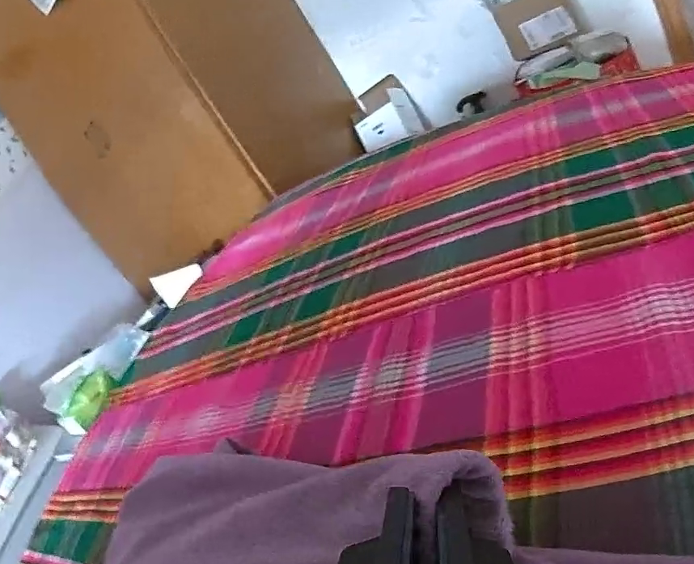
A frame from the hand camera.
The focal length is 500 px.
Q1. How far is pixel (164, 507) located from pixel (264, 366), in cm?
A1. ~14.8 cm

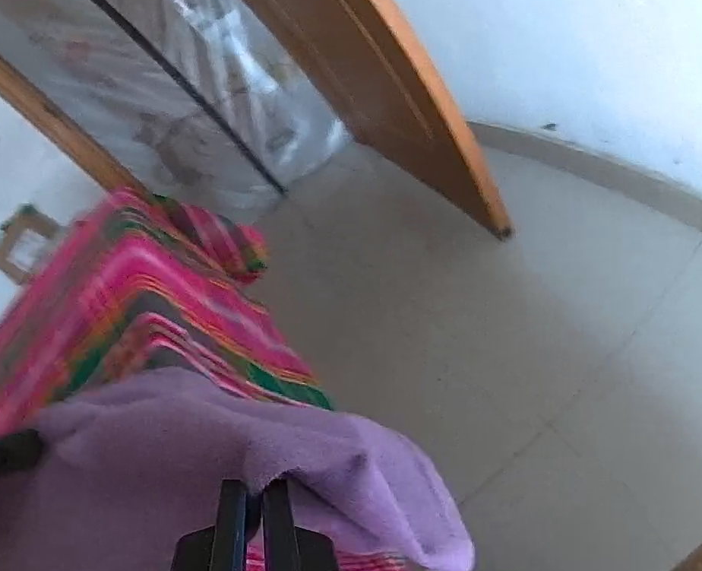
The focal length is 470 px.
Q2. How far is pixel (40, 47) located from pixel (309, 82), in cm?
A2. ~107.9 cm

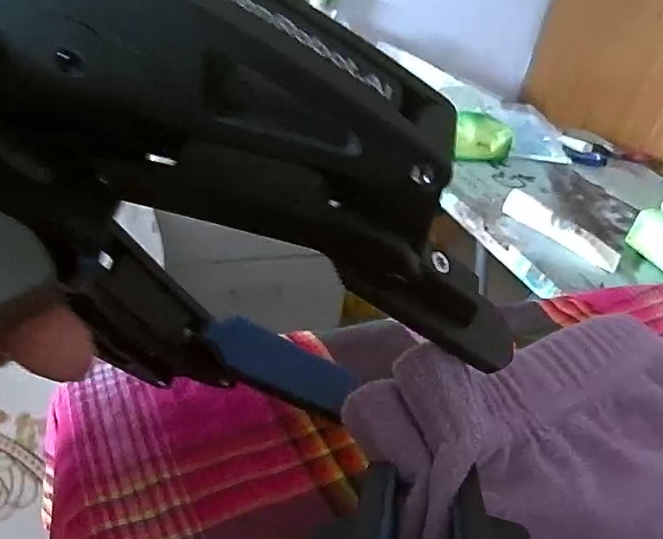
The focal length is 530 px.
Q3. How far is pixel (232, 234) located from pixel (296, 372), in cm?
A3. ~81.4 cm

